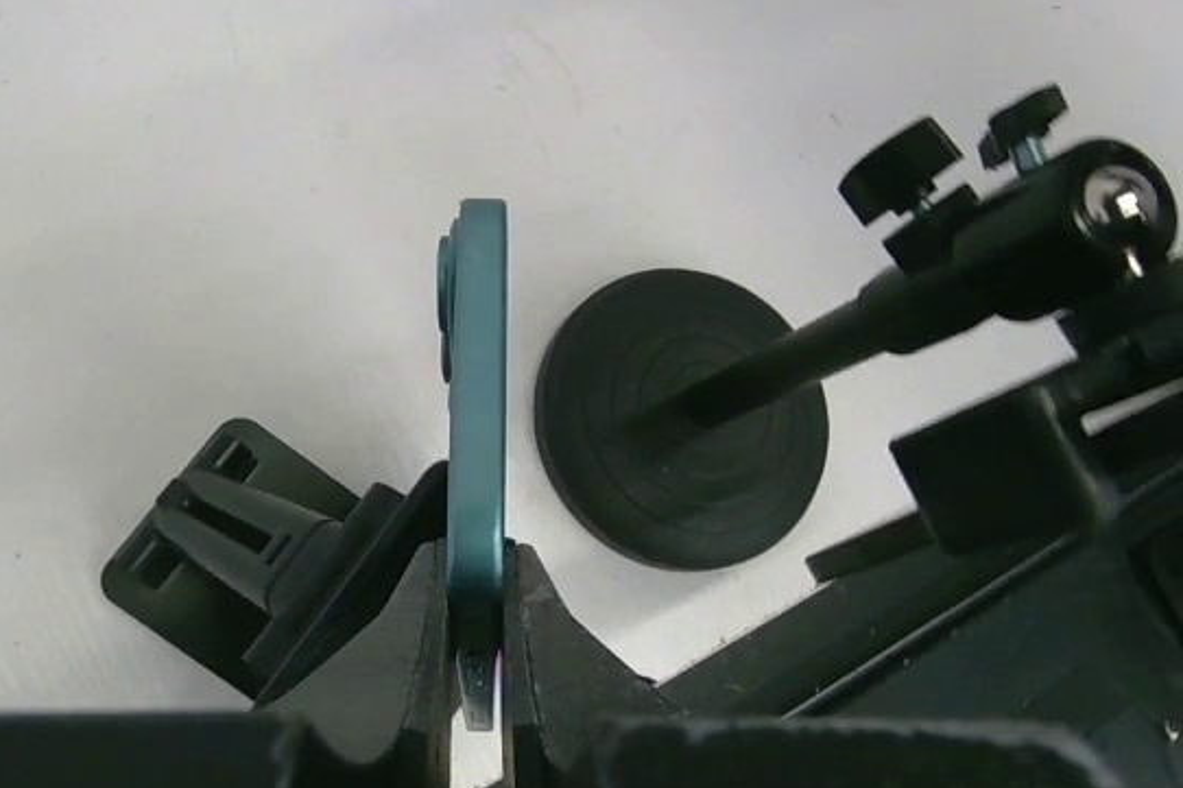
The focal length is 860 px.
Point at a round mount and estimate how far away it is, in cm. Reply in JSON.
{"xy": [710, 503], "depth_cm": 29.4}
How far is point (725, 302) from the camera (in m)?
0.314
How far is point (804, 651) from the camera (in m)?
0.312
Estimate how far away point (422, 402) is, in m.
0.295
